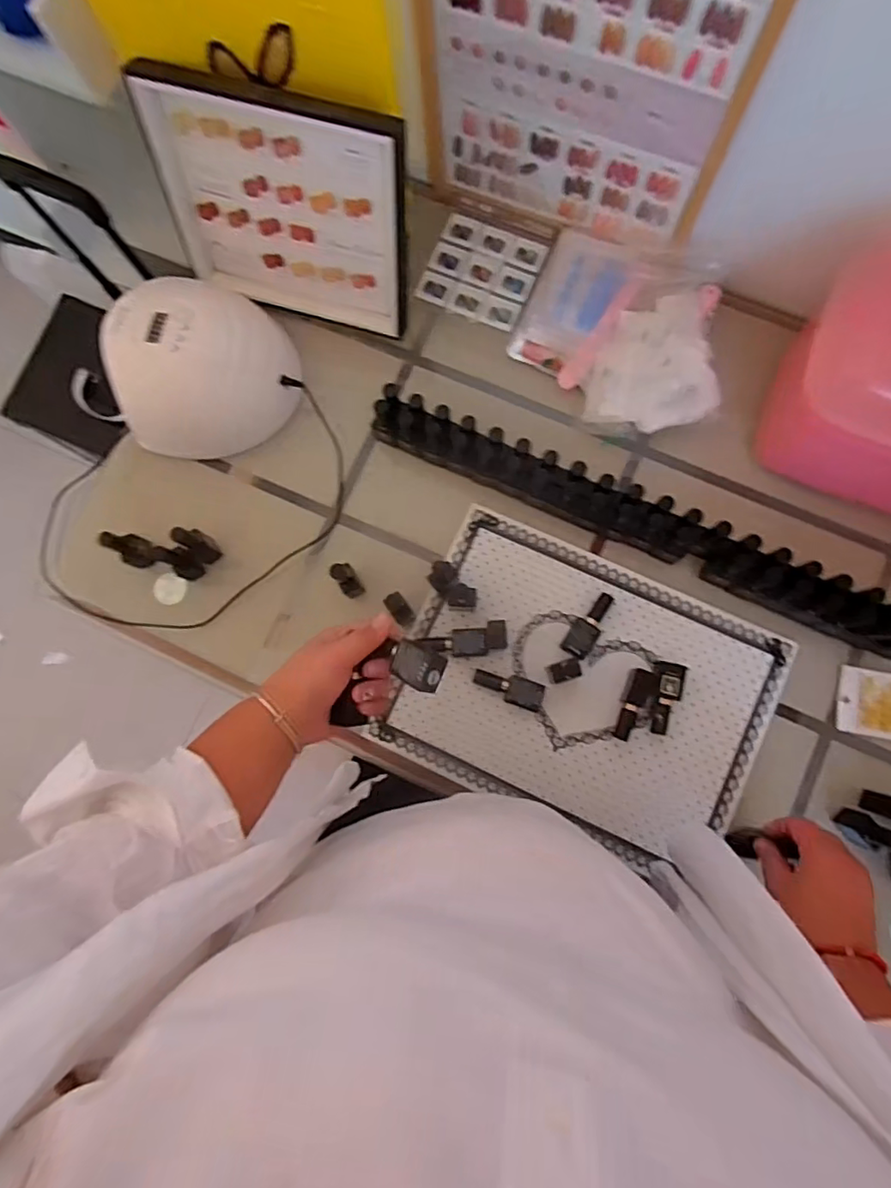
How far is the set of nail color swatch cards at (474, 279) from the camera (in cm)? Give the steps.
Opposite edges: (432, 252), (532, 291)
Real size ≈ 13.4 cm
Size in the image = √((532 - 432)² + (291 - 252)²) = 107 px
Focal length ≈ 580 px
Distance = focal length × real size / size in the image = 580 × 13.4 / 107 = 72.6 cm
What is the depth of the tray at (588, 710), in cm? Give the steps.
Opposite edges: (417, 620), (750, 771)
Real size ≈ 40.9 cm
Size in the image = √((750 - 417)² + (771 - 620)²) = 366 px
Distance = focal length × real size / size in the image = 580 × 40.9 / 366 = 64.8 cm
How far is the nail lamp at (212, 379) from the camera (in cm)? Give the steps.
Opposite edges: (103, 368), (301, 369)
Real size ≈ 23.5 cm
Size in the image = √((301 - 103)² + (369 - 368)²) = 198 px
Distance = focal length × real size / size in the image = 580 × 23.5 / 198 = 68.8 cm
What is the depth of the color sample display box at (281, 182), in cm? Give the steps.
Opposite edges: (127, 90), (405, 161)
Real size ≈ 31.7 cm
Size in the image = √((405 - 127)² + (161 - 90)²) = 287 px
Distance = focal length × real size / size in the image = 580 × 31.7 / 287 = 64.1 cm
